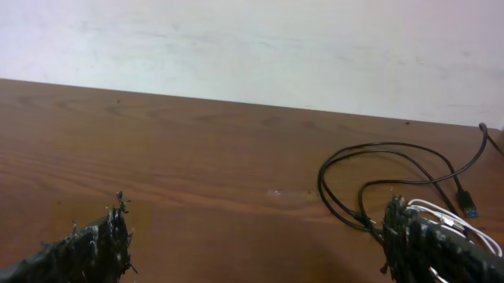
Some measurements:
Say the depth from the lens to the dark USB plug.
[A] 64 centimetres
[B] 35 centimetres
[B] 35 centimetres
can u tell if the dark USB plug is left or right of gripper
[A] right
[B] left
[A] right
